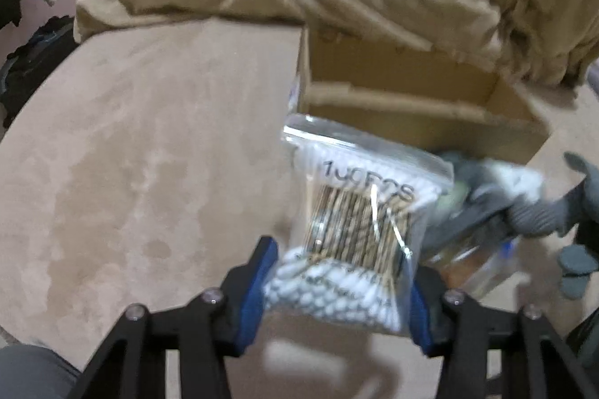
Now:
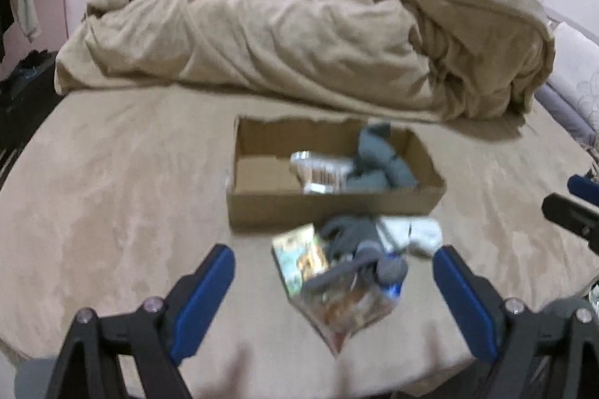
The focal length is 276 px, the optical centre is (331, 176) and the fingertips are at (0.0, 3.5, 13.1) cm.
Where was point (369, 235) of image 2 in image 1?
[485, 178]
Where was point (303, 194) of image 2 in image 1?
[408, 112]
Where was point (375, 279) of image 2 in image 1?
[508, 232]
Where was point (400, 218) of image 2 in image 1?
[505, 163]
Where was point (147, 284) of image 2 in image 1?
[167, 245]
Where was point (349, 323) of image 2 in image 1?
[470, 292]
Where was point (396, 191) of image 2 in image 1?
[505, 126]
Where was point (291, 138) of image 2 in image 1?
[369, 65]
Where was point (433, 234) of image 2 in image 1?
[537, 186]
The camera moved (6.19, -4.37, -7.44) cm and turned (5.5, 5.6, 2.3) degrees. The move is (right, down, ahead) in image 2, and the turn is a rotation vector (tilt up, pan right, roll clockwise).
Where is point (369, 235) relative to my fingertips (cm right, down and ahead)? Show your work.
Same point in image 1: (485, 178)
Lens distortion: too large to triangulate
Depth by eye ≈ 28.1 cm
Right of the camera ≈ 3.9 cm
Down from the camera ≈ 6.2 cm
From the fingertips = (right, down, depth) - fingertips = (3.9, 6.2, 28.1) - (0.0, 3.5, 13.1) = (3.9, 2.7, 15.0) cm
Between the fingers? no
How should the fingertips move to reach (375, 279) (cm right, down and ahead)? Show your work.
Same point in image 1: (508, 232)
Lens distortion: too large to triangulate
Depth by eye ≈ 23.9 cm
Right of the camera ≈ 4.0 cm
Down from the camera ≈ 9.5 cm
From the fingertips = (right, down, depth) - fingertips = (4.0, 9.5, 23.9) - (0.0, 3.5, 13.1) = (4.0, 6.0, 10.8) cm
Between the fingers? no
